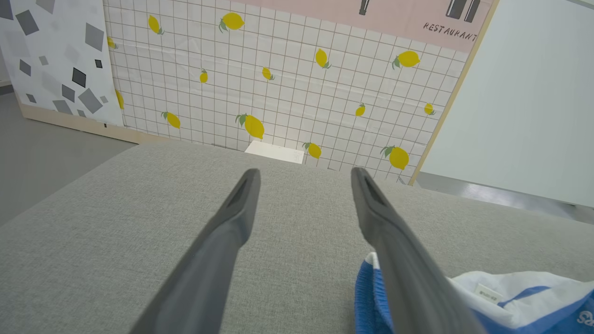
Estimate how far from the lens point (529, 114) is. The depth of point (529, 114) is 917 mm.
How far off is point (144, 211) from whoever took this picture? By my estimate, point (144, 211) is 265 mm from the camera.
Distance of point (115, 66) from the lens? The distance between the lens and point (115, 66) is 836 mm.
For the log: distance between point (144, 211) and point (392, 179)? Straight-line distance, point (144, 211) to point (392, 179): 893 mm.
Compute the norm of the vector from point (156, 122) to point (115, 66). The real-world distance between point (156, 122) and point (115, 66) is approximately 245 mm.
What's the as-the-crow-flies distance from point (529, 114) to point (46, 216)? The Euclidean distance from point (529, 114) to point (46, 216) measures 1445 mm.
